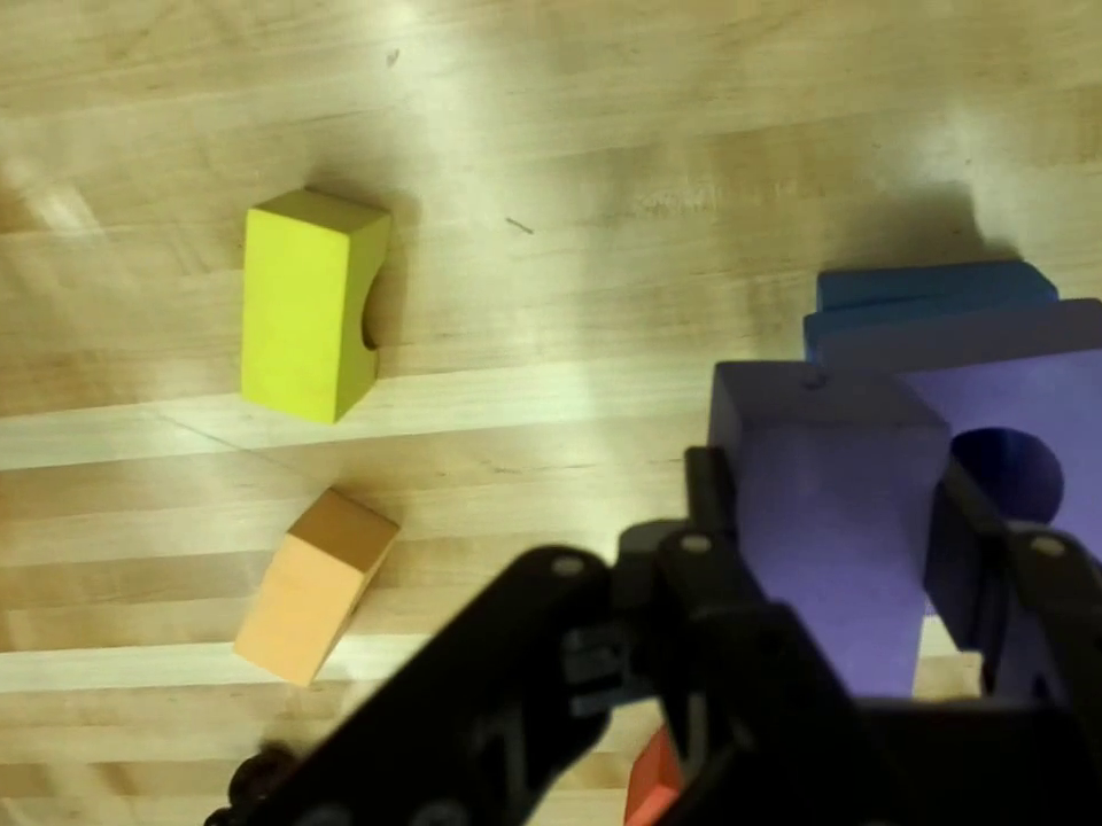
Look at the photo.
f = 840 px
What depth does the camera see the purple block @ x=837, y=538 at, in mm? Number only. 154
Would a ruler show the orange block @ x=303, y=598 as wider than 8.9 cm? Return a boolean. False
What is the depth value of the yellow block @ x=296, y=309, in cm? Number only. 29.7
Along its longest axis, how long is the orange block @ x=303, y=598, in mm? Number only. 85
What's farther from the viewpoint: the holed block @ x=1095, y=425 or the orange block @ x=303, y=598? orange block
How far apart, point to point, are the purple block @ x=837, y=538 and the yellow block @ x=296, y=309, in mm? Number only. 225
